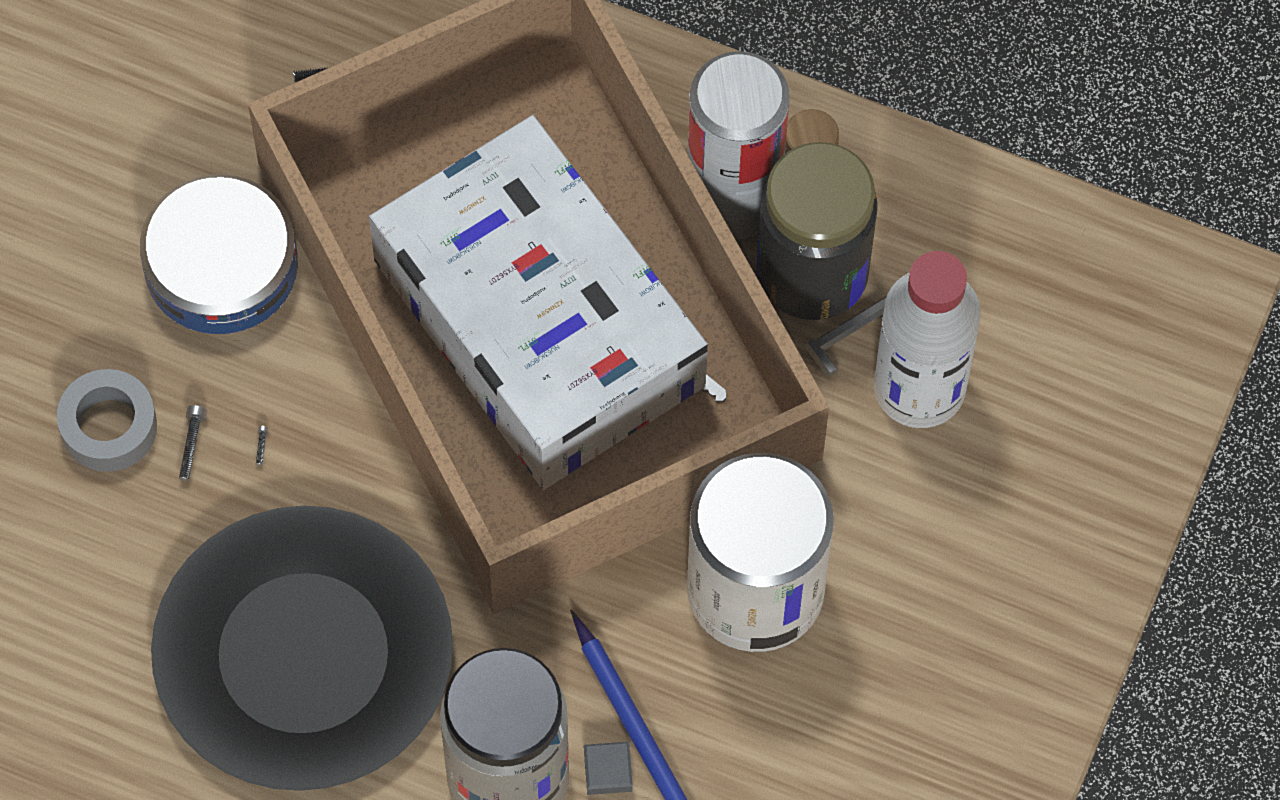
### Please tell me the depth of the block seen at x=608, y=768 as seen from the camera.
2.30 m.

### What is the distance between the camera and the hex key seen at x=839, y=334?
2.40 m.

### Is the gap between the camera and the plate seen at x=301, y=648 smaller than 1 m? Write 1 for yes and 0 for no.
0

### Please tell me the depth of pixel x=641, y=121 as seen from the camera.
2.40 m.

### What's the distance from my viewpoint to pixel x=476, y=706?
2.19 m.

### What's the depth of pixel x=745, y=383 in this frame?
2.40 m.

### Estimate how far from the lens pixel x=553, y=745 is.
2.21 m.

